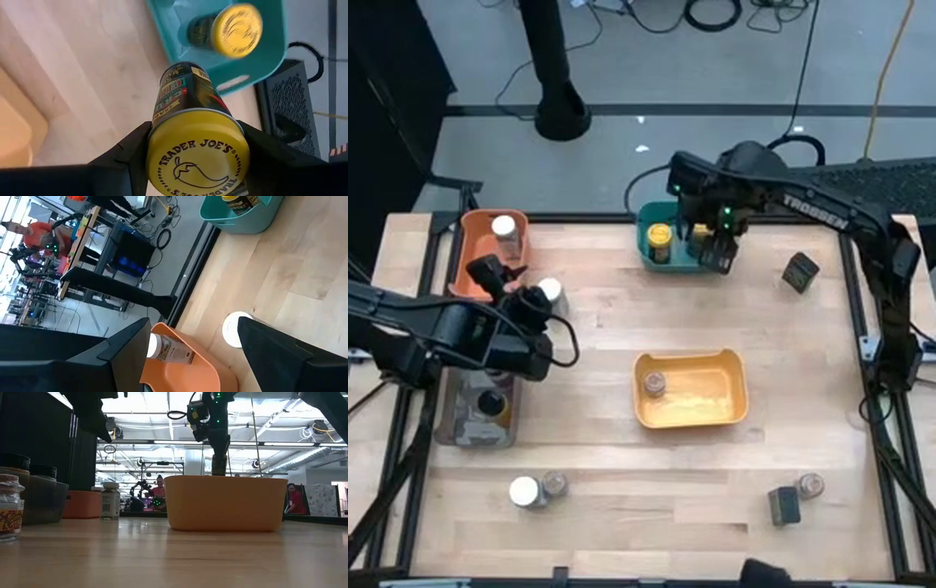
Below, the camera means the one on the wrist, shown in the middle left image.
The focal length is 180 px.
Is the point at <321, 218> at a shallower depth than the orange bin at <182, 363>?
Yes.
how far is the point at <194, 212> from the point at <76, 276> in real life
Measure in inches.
Approximately 58.1 in.
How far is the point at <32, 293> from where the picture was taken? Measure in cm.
Approximately 383.8 cm.
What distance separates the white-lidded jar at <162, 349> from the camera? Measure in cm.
Approximately 32.5 cm.
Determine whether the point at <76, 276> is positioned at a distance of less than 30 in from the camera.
No.
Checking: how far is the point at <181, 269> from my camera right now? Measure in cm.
Approximately 189.2 cm.
